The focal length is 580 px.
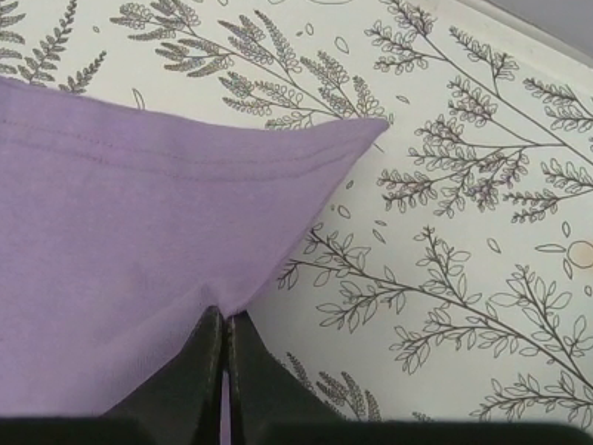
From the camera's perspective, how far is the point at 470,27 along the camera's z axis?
0.214 m

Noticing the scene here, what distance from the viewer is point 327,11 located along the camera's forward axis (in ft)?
0.704

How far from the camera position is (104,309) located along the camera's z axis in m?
0.193

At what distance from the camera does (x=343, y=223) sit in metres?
0.200

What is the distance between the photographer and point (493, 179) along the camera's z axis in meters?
0.203

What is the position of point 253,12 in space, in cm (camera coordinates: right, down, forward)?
(-1.6, -7.7, 21.5)

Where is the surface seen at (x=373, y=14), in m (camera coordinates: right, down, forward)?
(0.027, -0.074, 0.214)

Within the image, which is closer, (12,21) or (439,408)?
(439,408)

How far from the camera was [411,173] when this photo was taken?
8.01 inches

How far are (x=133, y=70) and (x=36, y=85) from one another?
0.124ft

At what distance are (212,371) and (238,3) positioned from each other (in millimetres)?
158

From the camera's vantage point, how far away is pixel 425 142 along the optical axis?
0.674 ft

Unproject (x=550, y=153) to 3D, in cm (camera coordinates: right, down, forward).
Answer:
(8.4, -2.3, 20.5)

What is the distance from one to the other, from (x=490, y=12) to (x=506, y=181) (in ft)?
0.202

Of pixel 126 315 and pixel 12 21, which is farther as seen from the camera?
pixel 12 21

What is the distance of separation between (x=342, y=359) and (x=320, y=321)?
14 millimetres

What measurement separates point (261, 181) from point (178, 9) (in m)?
0.074

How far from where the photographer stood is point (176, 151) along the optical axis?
0.668 feet

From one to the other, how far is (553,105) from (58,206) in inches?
6.88

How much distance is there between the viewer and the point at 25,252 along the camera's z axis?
0.197 meters
